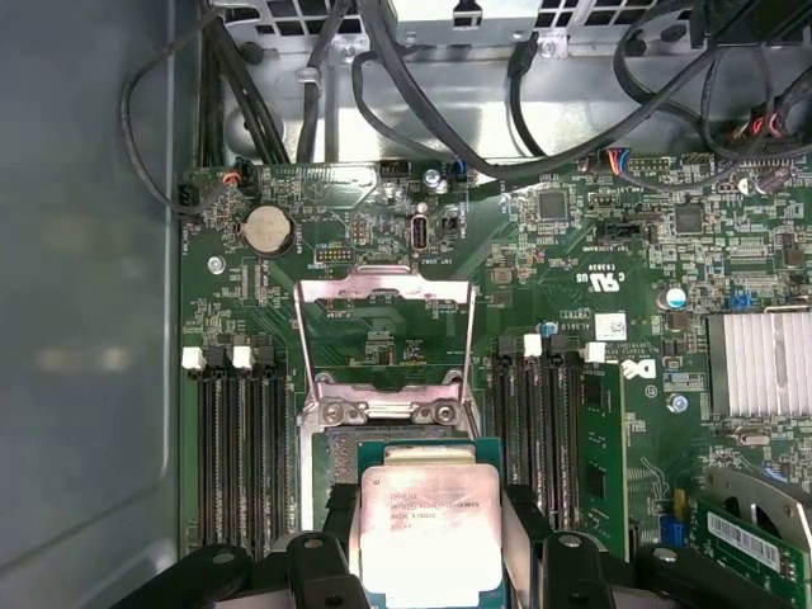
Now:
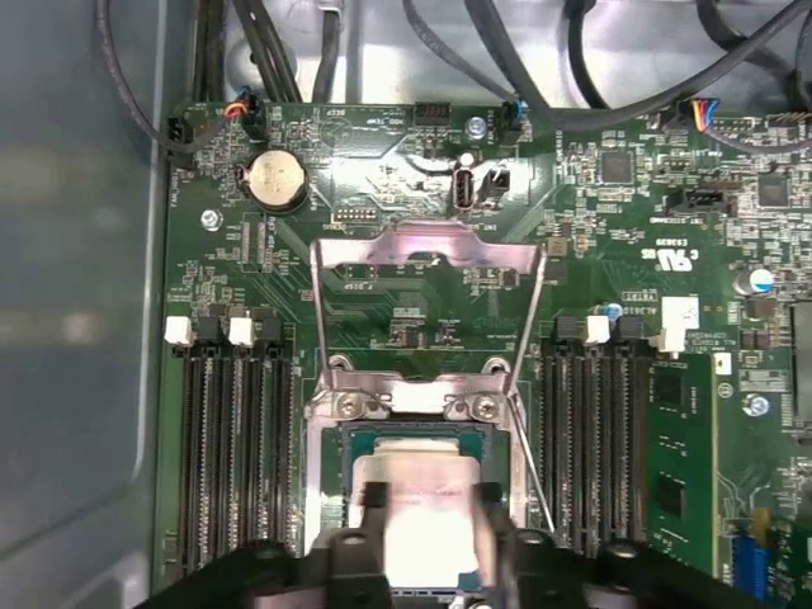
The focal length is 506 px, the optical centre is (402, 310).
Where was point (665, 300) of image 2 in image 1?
[597, 316]
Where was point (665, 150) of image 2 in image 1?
[594, 188]
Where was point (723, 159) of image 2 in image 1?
[645, 194]
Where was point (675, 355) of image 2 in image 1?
[596, 365]
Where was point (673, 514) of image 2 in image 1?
[598, 496]
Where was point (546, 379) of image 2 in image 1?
[495, 387]
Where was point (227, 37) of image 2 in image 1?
[225, 106]
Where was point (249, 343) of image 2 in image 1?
[249, 366]
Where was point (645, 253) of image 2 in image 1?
[579, 277]
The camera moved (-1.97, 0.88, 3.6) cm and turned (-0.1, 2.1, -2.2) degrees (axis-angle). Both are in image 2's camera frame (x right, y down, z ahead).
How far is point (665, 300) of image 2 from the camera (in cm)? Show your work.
Same point in image 1: (597, 316)
Lens distortion: small
Corrected for the turn = (597, 316) rotated by (0.1, -2.1, 2.2) degrees = (576, 322)
Disparity in x = 576 - 665 = -89 px
Pixels from centre = 576 - 402 = 174 px
Depth = (focal length * move right - pixels from centre * move ahead) / disparity = (506 * (-1.97) - 174 * 3.6) / (-89) = (-996.82 - 626.4) / (-89) = -1623.22 / (-89) = 18.2 cm
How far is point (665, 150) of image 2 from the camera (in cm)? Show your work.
Same point in image 1: (594, 188)
Lens distortion: small
Corrected for the turn = (594, 188) rotated by (0.1, -2.1, 2.2) degrees = (578, 196)
Disparity in x = 578 - 665 = -87 px
Pixels from centre = 578 - 402 = 176 px
Depth = (focal length * move right - pixels from centre * move ahead) / disparity = (506 * (-1.97) - 176 * 3.6) / (-87) = (-996.82 - 633.6) / (-87) = -1630.42 / (-87) = 18.7 cm
